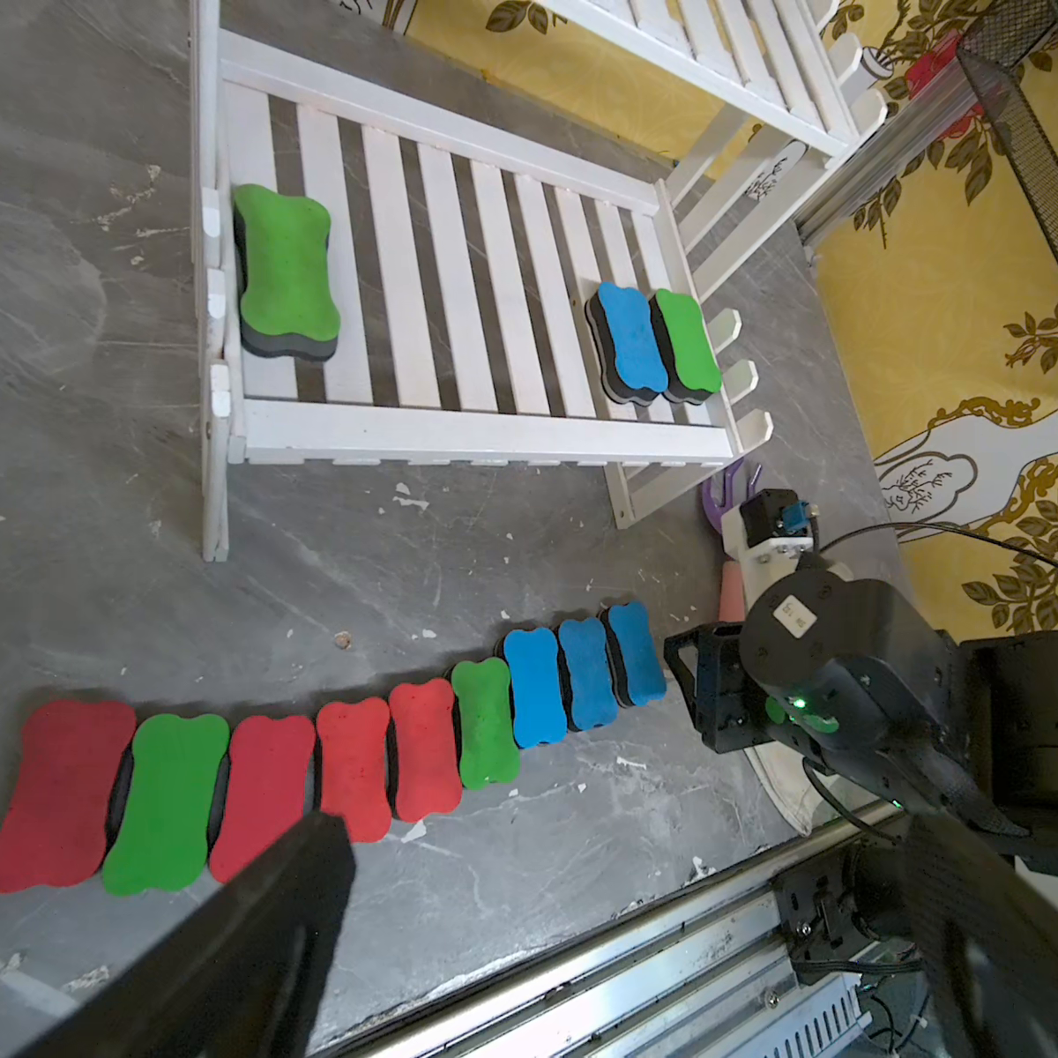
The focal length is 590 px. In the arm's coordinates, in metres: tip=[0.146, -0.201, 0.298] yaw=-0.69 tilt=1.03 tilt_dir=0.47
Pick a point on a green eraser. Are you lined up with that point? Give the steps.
Green eraser: pixel (281, 226)
Where the gripper would land if it went straight down: (319, 819)
Gap right in the picture ≈ -0.080 m
Gap up in the picture ≈ 0.222 m
Picture right, in the arm's axes = (cos(yaw), sin(yaw)) = (cos(-0.69), sin(-0.69)) = (0.771, -0.637)
Picture up, in the arm's axes = (-sin(yaw), cos(yaw)) = (0.637, 0.771)
Move = gap right * picture right + gap up * picture up = -0.080 * (0.771, -0.637) + 0.222 * (0.637, 0.771) = (0.080, 0.222) m
New position = tip + move = (0.146, -0.201) + (0.080, 0.222) = (0.226, 0.021) m
Length of the move = sqrt(0.080^2 + 0.222^2) = 0.236 m
Lined up (within 0.02 m)? 0.236 >= 0.02, so no
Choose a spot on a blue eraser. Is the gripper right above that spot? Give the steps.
Blue eraser: pixel (528, 648)
Where the gripper would land if it went straight down: (319, 819)
Gap right in the picture ≈ 0.109 m
Gap up in the picture ≈ 0.097 m
Picture right, in the arm's axes = (cos(yaw), sin(yaw)) = (cos(-0.69), sin(-0.69)) = (0.771, -0.637)
Picture up, in the arm's axes = (-sin(yaw), cos(yaw)) = (0.637, 0.771)
Move = gap right * picture right + gap up * picture up = 0.109 * (0.771, -0.637) + 0.097 * (0.637, 0.771) = (0.146, 0.005) m
New position = tip + move = (0.146, -0.201) + (0.146, 0.005) = (0.292, -0.196) m
Length of the move = sqrt(0.146^2 + 0.005^2) = 0.146 m
Lined up (within 0.02 m)? 0.146 >= 0.02, so no
